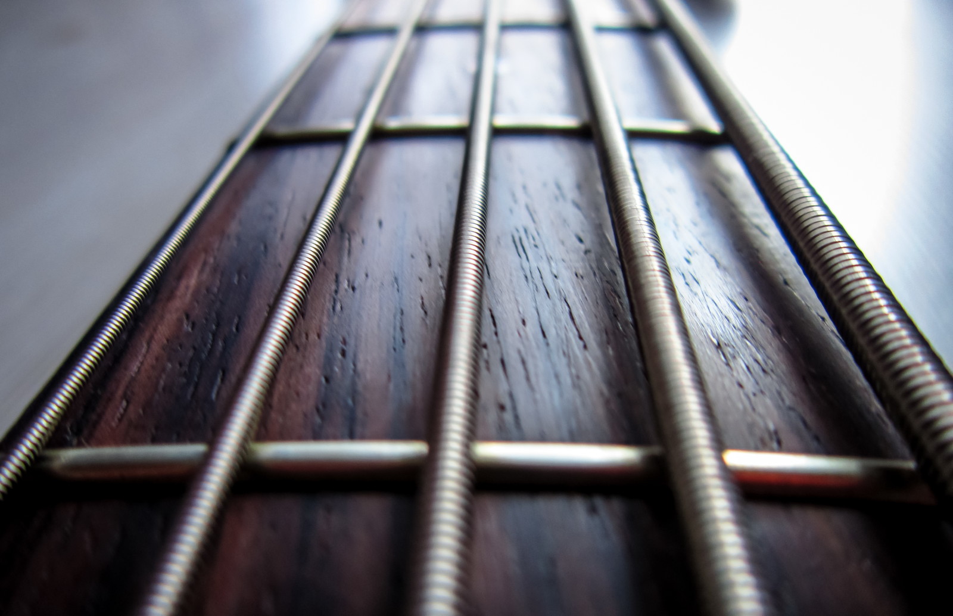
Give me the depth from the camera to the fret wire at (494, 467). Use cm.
4.1cm
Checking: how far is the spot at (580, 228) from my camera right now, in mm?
60mm
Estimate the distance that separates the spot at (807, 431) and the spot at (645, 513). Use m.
0.013m
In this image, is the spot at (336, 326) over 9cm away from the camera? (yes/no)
no
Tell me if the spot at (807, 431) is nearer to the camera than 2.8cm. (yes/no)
no
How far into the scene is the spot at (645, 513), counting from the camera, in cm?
3.9cm
